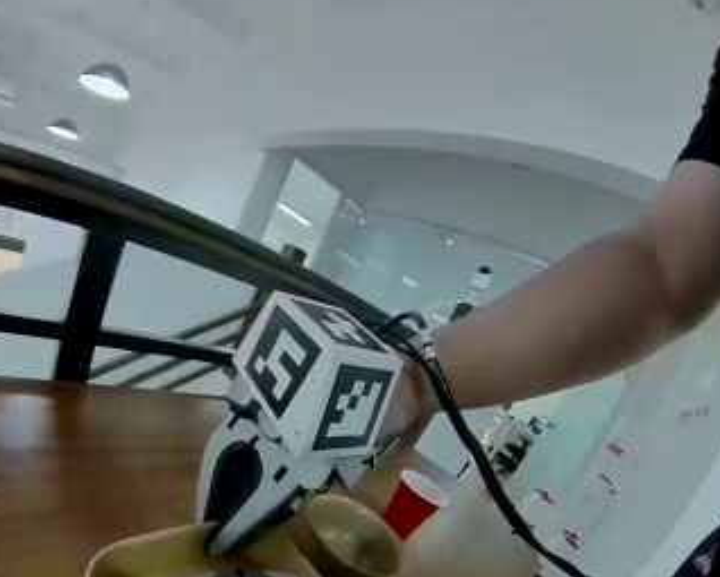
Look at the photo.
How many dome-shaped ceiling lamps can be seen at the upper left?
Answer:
Two lamps
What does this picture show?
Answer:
A person's arm reaches over a wooden surface with a white device bearing a cube of black-and-white square markers, near a cup and a tan rounded object, with a railing and a bright white interior behind.
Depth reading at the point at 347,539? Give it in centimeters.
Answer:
33.2 cm
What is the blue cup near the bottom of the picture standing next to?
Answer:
The cup is red, not blue, and it is next to a tan rounded object.
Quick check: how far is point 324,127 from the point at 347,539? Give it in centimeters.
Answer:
283.0 cm
